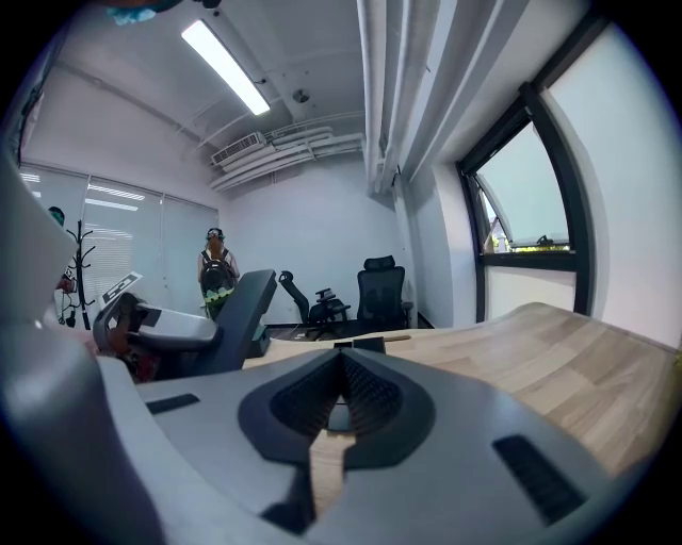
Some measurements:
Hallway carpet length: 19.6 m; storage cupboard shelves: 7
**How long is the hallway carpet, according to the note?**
19.6 m

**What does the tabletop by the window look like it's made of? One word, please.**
Wood

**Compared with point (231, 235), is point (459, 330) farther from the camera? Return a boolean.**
false

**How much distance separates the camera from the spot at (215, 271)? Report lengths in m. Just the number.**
1.22

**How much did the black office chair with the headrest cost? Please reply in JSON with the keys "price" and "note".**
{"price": null, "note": "The photo can't show what the chair cost."}

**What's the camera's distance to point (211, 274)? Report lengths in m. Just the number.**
1.21

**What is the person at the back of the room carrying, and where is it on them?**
A dark backpack is on the person's back.

